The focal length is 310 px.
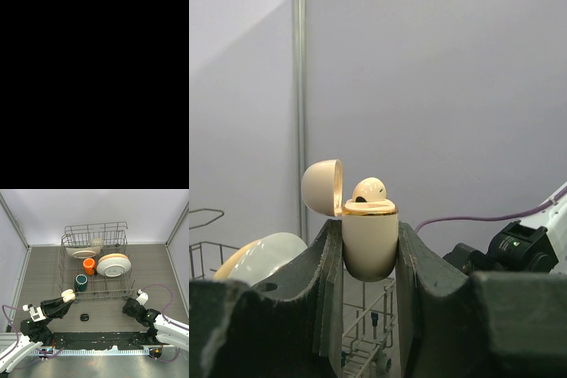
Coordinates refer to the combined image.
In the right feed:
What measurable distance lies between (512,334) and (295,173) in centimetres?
106.4

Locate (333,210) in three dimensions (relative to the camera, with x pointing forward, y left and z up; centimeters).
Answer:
(13.5, 1.9, -0.9)

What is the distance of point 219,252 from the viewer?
2.649 ft

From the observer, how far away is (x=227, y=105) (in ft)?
2.65

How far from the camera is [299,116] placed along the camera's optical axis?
1.03 metres

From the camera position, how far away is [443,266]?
90 mm

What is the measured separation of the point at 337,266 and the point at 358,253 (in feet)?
0.06

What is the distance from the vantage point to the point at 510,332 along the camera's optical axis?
0.102 feet

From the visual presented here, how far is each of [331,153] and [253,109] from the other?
0.27 m

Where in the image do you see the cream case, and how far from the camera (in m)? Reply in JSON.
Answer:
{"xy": [371, 250], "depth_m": 0.117}

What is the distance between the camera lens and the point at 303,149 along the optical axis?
104.7cm

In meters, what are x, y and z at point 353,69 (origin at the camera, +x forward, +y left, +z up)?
(0.941, 0.073, 0.363)

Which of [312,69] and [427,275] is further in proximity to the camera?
[312,69]

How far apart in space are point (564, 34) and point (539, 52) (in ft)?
0.19

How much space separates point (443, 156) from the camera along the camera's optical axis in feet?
2.78

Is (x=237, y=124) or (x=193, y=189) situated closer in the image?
(x=193, y=189)

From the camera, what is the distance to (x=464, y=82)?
2.639ft

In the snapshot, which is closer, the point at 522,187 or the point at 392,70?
the point at 522,187
